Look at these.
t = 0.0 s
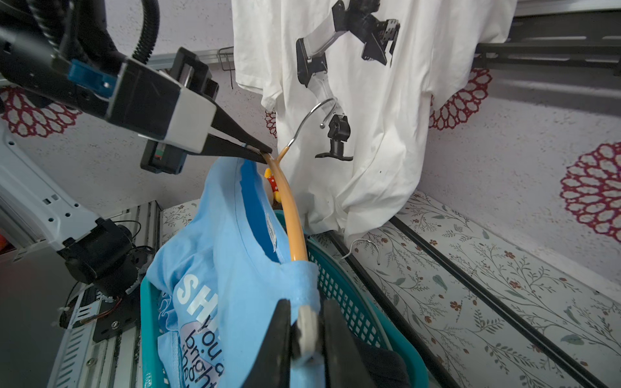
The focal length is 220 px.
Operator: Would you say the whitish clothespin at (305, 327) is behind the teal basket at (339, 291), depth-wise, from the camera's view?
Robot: no
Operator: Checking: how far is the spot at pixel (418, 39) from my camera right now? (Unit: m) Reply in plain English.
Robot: Its depth is about 0.33 m.
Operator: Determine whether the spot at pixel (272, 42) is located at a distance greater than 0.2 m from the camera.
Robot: yes
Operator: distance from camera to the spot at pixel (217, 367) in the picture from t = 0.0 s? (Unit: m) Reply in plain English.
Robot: The spot at pixel (217, 367) in the picture from t = 0.0 s sits about 0.24 m away.
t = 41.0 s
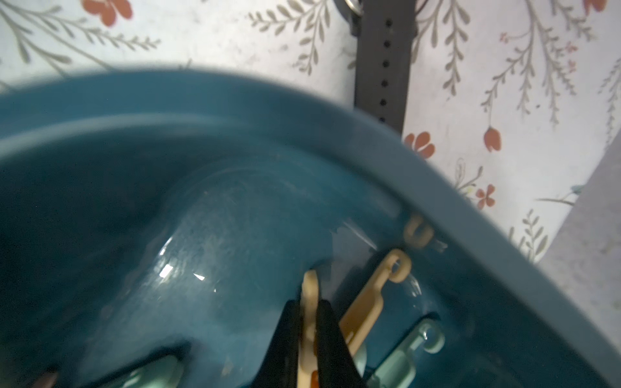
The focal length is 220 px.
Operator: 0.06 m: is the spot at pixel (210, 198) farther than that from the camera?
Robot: yes
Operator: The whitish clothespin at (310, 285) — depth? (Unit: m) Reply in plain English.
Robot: Around 0.09 m.
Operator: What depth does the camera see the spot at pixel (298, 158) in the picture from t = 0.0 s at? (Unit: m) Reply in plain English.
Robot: Approximately 0.46 m.
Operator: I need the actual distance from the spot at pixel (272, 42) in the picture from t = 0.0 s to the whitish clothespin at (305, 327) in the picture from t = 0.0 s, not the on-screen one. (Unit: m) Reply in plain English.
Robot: Just about 0.46 m.
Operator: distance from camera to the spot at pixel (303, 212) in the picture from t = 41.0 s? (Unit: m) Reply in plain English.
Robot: Approximately 0.09 m.
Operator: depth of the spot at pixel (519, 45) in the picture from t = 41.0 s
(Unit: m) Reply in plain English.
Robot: The camera is 0.10 m from the spot at pixel (519, 45) in the picture from t = 41.0 s.
